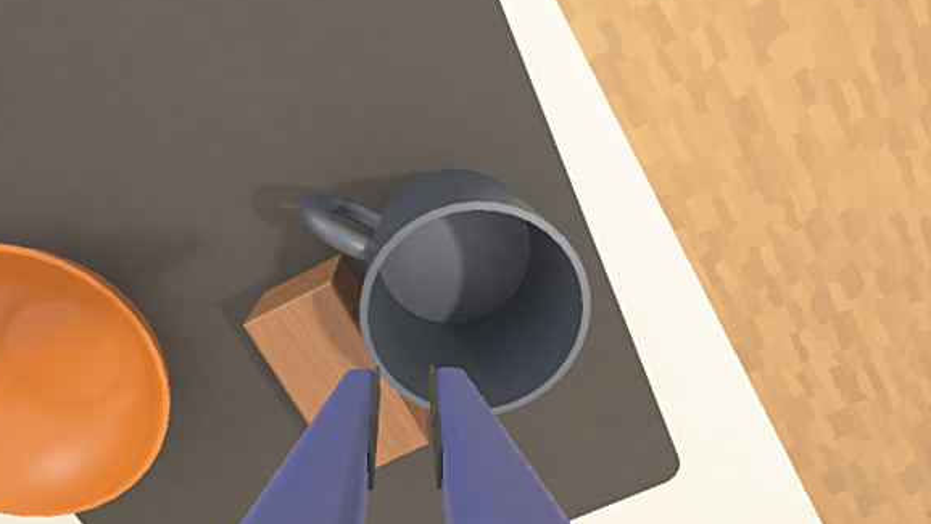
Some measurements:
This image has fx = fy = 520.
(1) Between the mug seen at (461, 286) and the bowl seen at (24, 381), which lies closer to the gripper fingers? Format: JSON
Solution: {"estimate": "mug"}
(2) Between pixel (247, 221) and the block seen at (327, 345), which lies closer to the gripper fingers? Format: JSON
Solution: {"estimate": "block seen at (327, 345)"}
